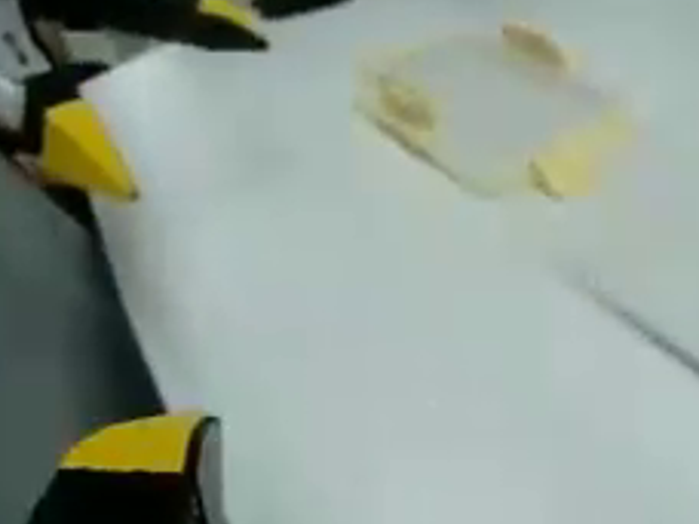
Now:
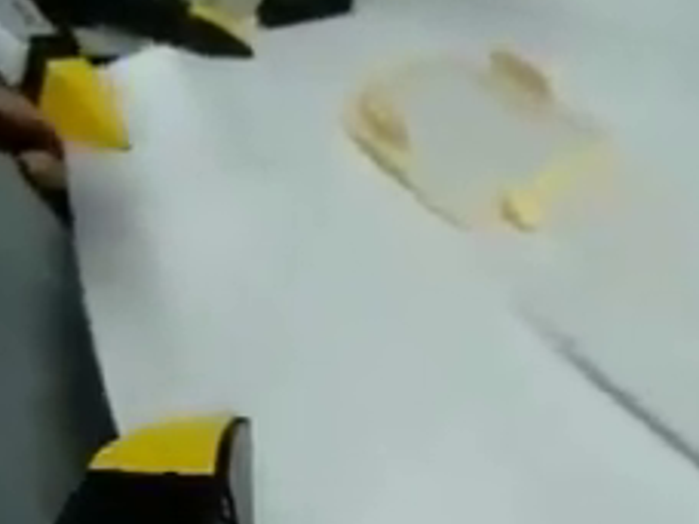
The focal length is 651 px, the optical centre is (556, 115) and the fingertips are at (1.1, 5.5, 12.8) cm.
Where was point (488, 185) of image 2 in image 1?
[517, 157]
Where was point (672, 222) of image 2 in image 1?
[698, 179]
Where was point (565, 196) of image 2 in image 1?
[592, 161]
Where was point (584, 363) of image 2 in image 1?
[626, 315]
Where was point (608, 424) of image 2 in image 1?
[653, 372]
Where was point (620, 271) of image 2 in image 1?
[654, 229]
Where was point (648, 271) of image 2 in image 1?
[680, 227]
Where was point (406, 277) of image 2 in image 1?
[447, 252]
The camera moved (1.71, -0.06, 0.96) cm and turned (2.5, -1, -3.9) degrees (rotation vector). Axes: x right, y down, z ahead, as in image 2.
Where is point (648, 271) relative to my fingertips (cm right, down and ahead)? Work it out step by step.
Same point in image 1: (680, 227)
Lens distortion: small
Without the rotation = (680, 227) rotated by (-2.5, 1, 3.9) degrees = (684, 266)
Parallax in x = 684 - 648 = 36 px
Pixels from centre = 684 - 556 = 128 px
Depth = (focal length × move right - pixels from centre × move ahead) / parallax = (651 × 1.71 - 128 × 0.96) / 36 = (1113.21 - 122.88) / 36 = 990.33 / 36 = 27.5 cm
Right of the camera ≈ 4.0 cm
Down from the camera ≈ 6.8 cm
Offset = (right, down, depth) - fingertips = (4.0, 6.8, 27.5) - (1.1, 5.5, 12.8) = (2.9, 1.3, 14.7) cm
Between the fingers? no
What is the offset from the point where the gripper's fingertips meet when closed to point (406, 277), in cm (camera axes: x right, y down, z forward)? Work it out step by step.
Same point in image 1: (447, 252)
Lens distortion: small
Without the rotation = (447, 252) rotated by (-2.5, 1, 3.9) degrees = (448, 274)
Parallax in x = 448 - 406 = 42 px
Pixels from centre = 448 - 556 = -108 px
Depth = (focal length × move right - pixels from centre × move ahead) / parallax = (651 × 1.71 - (-108) × 0.96) / 42 = (1113.21 - (-103.68)) / 42 = 1216.89 / 42 = 29.0 cm
Right of the camera ≈ -6.9 cm
Down from the camera ≈ 7.6 cm
Offset = (right, down, depth) - fingertips = (-6.9, 7.6, 29.0) - (1.1, 5.5, 12.8) = (-8.0, 2.1, 16.2) cm
Between the fingers? no
